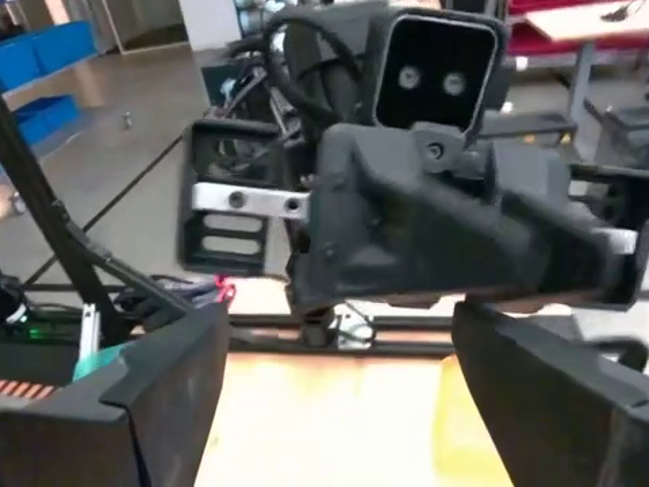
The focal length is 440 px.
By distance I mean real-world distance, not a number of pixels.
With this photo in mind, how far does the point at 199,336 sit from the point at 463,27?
14.9cm

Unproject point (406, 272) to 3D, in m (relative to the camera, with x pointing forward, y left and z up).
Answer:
(0.117, -0.021, -0.008)

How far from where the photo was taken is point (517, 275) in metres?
0.106

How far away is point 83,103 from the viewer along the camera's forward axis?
15.096 feet

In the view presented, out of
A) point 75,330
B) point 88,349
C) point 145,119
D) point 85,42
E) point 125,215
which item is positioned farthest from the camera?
point 145,119

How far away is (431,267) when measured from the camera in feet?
0.370

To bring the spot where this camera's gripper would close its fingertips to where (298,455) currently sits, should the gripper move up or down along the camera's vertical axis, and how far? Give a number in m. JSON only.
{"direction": "down", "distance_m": 0.255}

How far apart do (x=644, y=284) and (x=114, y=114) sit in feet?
15.759

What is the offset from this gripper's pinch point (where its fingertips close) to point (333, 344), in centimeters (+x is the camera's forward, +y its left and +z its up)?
(57.3, -0.8, -13.8)

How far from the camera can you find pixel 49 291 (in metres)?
2.305

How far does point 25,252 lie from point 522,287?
321.2cm

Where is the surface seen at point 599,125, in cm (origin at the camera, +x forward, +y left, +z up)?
(299.0, -183.0, 78.9)

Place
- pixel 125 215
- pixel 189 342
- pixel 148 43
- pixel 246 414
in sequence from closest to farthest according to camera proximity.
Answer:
pixel 189 342, pixel 246 414, pixel 125 215, pixel 148 43

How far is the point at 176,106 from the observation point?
4578 millimetres

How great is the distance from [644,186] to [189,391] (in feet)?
0.604

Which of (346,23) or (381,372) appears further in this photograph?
(381,372)

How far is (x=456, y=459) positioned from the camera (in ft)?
1.655

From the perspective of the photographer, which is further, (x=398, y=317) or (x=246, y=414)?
(x=398, y=317)

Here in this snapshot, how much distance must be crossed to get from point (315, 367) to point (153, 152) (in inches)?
137.18

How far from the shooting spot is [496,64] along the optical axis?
17.3 centimetres

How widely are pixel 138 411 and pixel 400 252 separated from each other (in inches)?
3.02

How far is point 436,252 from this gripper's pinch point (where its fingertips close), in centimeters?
2.9

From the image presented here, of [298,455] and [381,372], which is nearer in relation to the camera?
[298,455]

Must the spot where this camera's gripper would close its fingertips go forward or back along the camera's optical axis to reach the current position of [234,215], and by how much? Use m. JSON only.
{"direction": "forward", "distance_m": 0.057}

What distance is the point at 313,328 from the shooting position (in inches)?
26.39

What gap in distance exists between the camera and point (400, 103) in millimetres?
182

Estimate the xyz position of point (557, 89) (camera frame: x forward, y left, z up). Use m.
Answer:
(3.577, -1.862, 1.228)
